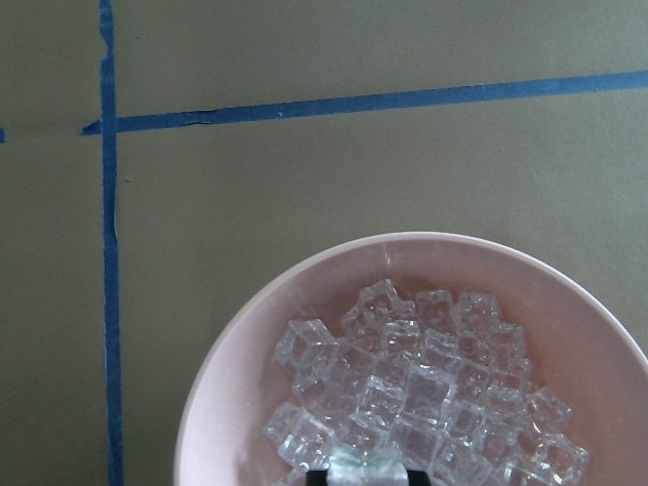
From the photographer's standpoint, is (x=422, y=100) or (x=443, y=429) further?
(x=422, y=100)

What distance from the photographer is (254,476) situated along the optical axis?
0.252 m

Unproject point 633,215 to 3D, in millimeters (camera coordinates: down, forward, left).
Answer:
(-17, 286, -188)

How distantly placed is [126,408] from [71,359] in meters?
0.048

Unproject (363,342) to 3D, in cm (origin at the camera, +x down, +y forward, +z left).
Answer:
(5.3, 25.3, -2.1)

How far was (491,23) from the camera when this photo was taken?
0.989 ft

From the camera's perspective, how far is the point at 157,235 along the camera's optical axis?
1.006 feet

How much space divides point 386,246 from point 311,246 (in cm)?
10.4

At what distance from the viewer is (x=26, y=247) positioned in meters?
0.312

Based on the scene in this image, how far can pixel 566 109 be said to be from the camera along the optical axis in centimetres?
29.4

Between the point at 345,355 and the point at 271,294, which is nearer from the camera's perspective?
the point at 271,294

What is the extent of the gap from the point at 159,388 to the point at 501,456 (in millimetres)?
203

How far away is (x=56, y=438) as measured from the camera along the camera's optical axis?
30.1 centimetres

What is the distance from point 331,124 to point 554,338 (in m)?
0.179

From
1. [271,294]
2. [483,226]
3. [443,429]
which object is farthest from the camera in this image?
[483,226]

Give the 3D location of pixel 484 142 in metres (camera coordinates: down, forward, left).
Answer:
(-0.063, 0.296, -0.100)

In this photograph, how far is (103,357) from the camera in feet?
0.994

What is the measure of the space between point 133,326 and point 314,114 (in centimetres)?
17.8

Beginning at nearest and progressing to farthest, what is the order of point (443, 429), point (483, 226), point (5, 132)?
point (443, 429)
point (483, 226)
point (5, 132)

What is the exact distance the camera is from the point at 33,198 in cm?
31.4

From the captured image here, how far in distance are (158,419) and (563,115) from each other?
316 millimetres

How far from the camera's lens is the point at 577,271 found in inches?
11.25

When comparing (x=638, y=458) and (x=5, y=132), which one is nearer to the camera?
(x=638, y=458)
